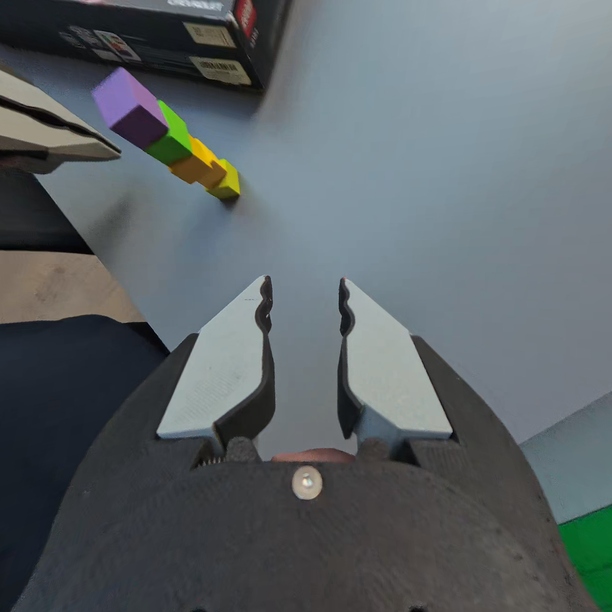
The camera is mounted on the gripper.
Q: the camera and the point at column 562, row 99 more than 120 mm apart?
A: Yes.
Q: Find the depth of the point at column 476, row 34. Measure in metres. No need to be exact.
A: Around 0.21 m.
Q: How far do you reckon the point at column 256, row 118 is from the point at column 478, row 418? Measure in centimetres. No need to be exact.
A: Around 31 cm.
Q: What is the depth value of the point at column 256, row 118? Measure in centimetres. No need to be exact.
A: Around 26 cm.
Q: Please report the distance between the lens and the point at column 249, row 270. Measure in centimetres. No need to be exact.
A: Around 27 cm.
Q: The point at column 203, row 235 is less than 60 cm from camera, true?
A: Yes.
